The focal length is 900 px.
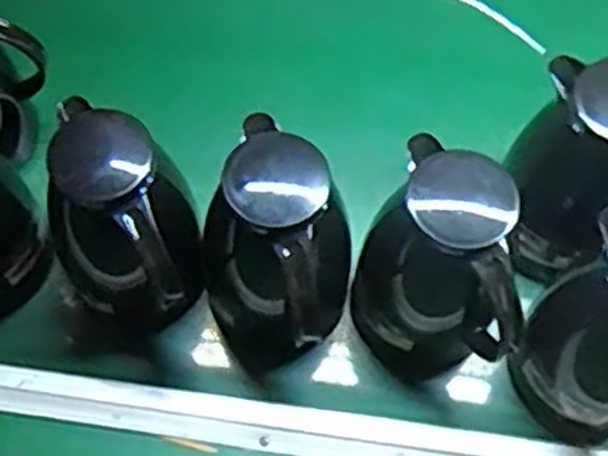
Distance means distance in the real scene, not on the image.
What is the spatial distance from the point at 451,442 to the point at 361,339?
11.8 centimetres

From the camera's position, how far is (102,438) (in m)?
0.773

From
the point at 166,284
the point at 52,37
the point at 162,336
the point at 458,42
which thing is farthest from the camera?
the point at 52,37

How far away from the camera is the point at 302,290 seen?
2.239 ft

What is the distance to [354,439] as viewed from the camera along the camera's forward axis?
2.571 ft

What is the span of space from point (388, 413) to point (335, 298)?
120 mm

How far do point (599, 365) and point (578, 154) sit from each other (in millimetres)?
168

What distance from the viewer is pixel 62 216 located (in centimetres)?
69.9

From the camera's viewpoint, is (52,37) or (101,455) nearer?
(101,455)

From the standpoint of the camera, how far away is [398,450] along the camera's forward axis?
30.82 inches

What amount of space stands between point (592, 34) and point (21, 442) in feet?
2.371

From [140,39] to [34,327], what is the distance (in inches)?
16.18

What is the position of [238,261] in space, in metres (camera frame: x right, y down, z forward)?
(-0.052, 0.027, 0.718)

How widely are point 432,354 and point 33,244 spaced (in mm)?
363

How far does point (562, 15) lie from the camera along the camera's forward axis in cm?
100.6

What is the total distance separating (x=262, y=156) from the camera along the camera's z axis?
0.666 meters

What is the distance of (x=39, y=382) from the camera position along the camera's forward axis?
0.789 metres

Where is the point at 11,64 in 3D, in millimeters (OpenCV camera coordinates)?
(-260, -145, 785)

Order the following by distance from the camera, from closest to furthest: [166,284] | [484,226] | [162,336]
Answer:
[484,226] < [166,284] < [162,336]

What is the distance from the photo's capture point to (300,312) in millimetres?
693

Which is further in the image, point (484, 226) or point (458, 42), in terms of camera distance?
point (458, 42)

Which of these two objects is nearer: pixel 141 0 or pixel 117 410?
pixel 117 410

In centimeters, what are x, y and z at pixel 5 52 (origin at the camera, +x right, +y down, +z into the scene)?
(-26.0, -15.3, 77.2)
